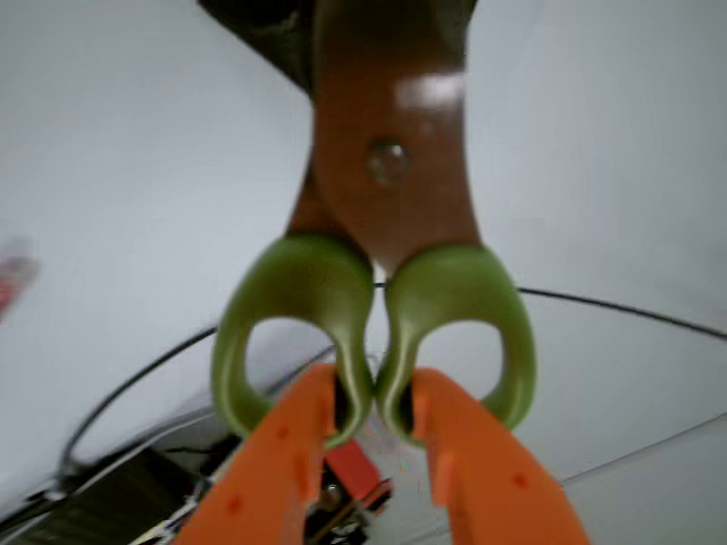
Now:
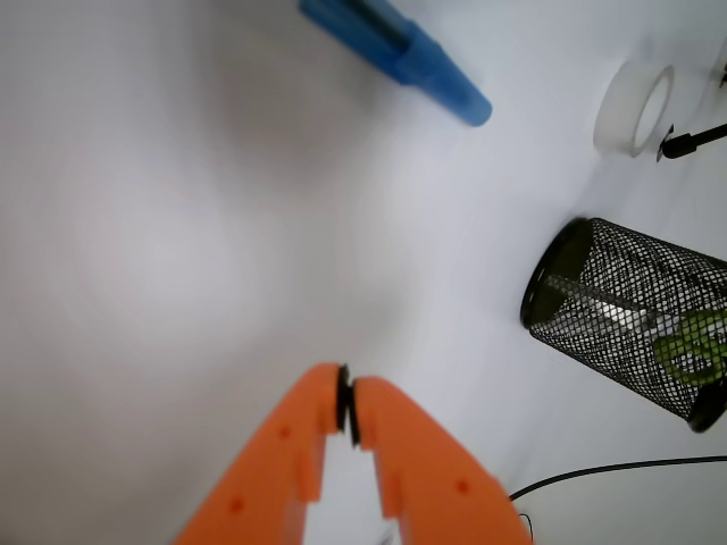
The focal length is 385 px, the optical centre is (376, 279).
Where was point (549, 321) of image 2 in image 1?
out of view
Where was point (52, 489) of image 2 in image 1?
out of view
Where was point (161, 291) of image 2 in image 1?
out of view
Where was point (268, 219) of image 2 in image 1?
out of view
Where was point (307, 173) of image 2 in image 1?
out of view
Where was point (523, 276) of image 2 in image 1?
out of view
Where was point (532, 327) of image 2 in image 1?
out of view
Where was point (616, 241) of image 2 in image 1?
out of view
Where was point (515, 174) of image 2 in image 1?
out of view
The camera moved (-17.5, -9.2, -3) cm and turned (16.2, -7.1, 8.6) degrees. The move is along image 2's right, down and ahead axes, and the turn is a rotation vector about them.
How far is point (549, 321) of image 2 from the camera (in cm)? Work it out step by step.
Match in image 1: out of view, so can't triangulate
Depth: about 23.6 cm
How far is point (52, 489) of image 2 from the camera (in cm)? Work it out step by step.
Match in image 1: out of view, so can't triangulate
Depth: about 8.1 cm
